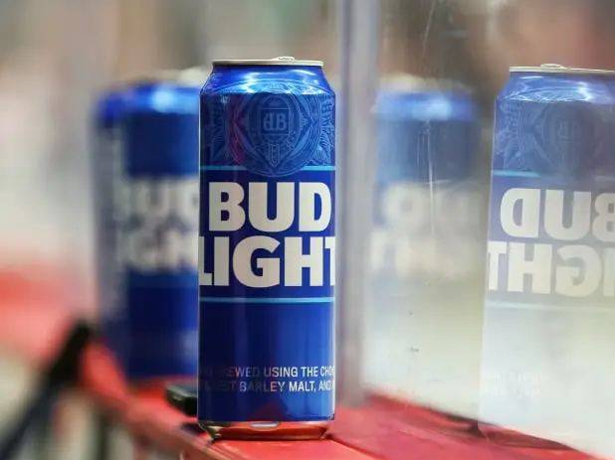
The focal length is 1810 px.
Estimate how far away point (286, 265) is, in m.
0.94
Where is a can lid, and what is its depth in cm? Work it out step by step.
Location: (269, 63)
Endpoints: (213, 63), (322, 62)
Size in the image = sqrt((322 - 213)**2 + (63 - 62)**2) = 109 px
Real size ~ 5.7 cm
Depth = focal length * real size / size in the image = 1810 * 5.7 / 109 = 94.7 cm
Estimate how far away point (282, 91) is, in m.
0.93
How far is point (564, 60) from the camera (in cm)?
87.2
